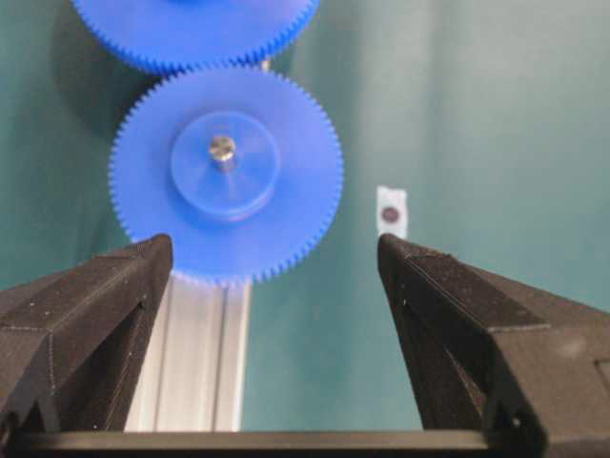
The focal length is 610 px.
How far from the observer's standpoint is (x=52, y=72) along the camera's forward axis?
0.388 meters

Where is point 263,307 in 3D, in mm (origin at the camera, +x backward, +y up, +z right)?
(-344, -47, -17)

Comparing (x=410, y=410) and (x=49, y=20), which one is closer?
(x=410, y=410)

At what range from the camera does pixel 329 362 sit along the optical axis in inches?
13.24

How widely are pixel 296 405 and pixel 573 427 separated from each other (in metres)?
0.261

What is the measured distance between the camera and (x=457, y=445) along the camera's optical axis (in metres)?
0.086

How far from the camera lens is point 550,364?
0.299ft

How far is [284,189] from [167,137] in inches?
2.64

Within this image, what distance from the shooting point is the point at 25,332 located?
0.302ft

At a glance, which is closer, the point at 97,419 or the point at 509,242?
the point at 97,419

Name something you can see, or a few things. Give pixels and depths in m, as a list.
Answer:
- small gear [226, 174]: 0.302 m

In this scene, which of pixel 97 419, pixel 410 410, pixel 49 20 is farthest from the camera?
pixel 49 20

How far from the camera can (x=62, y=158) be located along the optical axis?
36.8cm

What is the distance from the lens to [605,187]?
1.211 feet

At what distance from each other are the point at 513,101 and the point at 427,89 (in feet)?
0.181

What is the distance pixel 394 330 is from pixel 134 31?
8.74 inches

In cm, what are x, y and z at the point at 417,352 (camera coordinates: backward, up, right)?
(-13.8, -2.9, 2.8)

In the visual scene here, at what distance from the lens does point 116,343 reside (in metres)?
0.135
